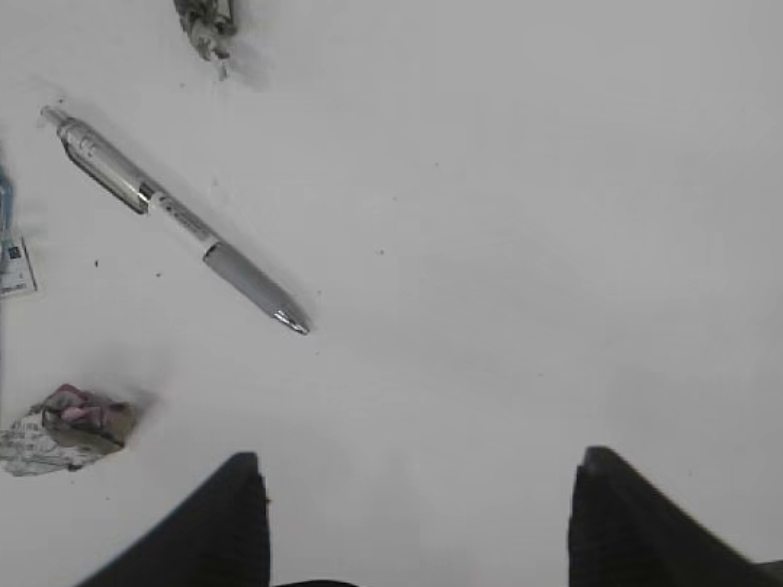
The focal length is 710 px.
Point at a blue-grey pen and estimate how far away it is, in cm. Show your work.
Location: (89, 148)
Edges: (42, 111), (307, 332)
Apparent span = sqrt((307 - 42)^2 + (332 - 111)^2) = 345 px
Physical span: about 14.9 cm
Distance from the camera = focal length * physical span / apparent span = 710 * 14.9 / 345 = 30.7 cm
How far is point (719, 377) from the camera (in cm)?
31.0
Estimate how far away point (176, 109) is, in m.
0.31
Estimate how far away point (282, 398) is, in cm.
33.1
